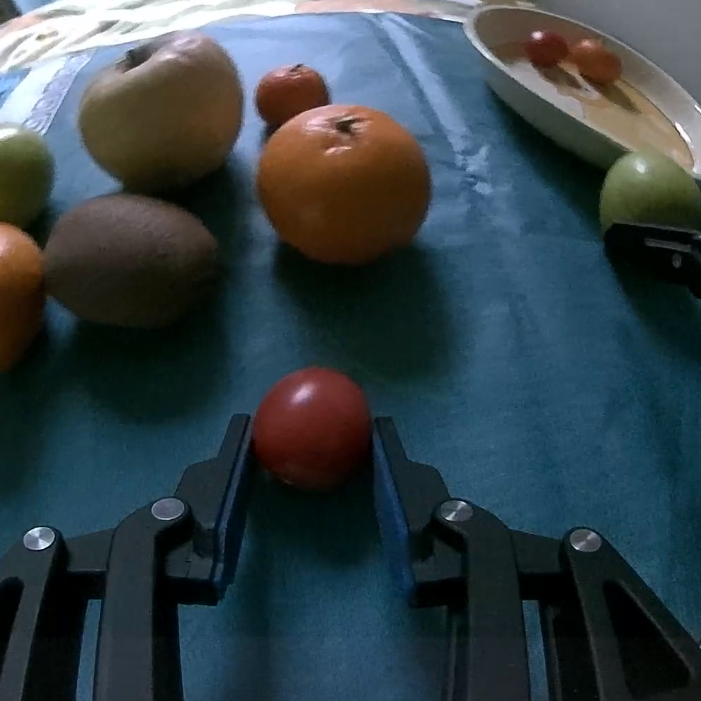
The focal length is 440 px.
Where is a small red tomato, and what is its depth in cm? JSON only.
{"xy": [313, 428], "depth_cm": 10.4}
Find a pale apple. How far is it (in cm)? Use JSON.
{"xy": [162, 109], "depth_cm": 13.7}
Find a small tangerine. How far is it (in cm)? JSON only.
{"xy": [292, 93], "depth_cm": 18.2}
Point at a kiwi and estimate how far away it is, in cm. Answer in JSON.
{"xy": [130, 260], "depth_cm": 12.5}
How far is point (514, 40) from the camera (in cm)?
25.4
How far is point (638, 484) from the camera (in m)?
0.11
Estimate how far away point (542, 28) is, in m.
0.25
